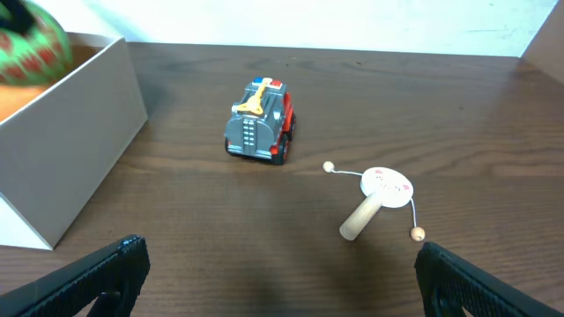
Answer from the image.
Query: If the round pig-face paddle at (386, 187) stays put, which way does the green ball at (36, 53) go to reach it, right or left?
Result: right
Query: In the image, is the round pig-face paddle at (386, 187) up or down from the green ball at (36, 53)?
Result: down
